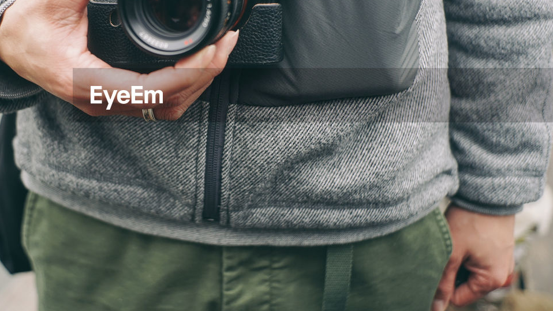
(1) I want to know how far the jacket zipper @ 215,144 is from the camera. Give it in centimeters.
Solution: 53.0 cm
